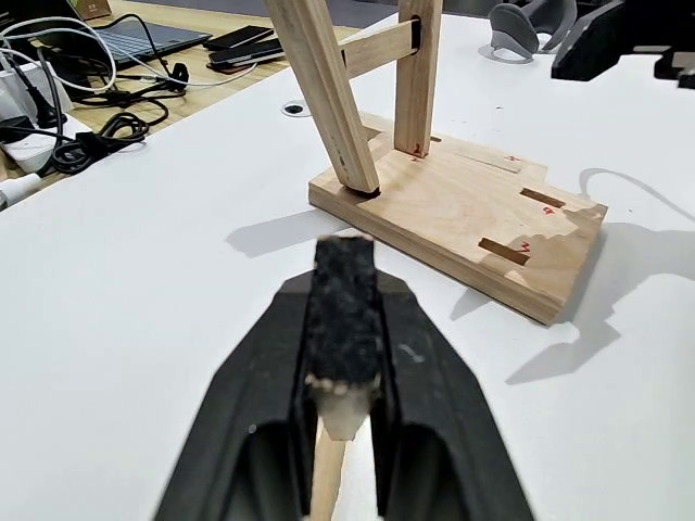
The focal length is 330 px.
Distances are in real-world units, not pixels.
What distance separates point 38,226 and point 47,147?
133mm

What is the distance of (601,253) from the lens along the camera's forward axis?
293 mm

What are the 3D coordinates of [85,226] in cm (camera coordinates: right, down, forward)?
(-25.5, -4.2, 32.3)

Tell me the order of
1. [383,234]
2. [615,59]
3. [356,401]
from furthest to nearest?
[383,234] → [615,59] → [356,401]

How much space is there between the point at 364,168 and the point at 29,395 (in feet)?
0.930

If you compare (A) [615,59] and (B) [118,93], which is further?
(B) [118,93]

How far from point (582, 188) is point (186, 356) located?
1.374 feet

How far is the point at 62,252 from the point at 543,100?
0.654 m

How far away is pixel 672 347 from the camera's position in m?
0.231

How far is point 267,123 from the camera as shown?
0.475 metres

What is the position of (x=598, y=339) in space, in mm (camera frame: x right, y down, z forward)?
(182, 50, 237)

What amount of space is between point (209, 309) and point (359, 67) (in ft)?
0.723

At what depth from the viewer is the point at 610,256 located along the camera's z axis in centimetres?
29.0

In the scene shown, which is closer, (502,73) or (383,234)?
(383,234)

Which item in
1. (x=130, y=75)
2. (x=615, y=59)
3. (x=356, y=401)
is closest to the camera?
(x=356, y=401)

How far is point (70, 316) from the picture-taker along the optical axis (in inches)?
9.94

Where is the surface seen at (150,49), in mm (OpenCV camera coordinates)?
(-416, -470, 701)

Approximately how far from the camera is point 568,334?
239 millimetres

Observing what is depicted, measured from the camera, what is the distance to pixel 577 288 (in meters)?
0.268

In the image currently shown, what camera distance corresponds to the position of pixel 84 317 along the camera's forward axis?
9.94 inches

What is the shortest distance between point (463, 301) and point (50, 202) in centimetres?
42.8

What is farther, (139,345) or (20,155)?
(20,155)

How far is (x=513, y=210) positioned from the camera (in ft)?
0.964
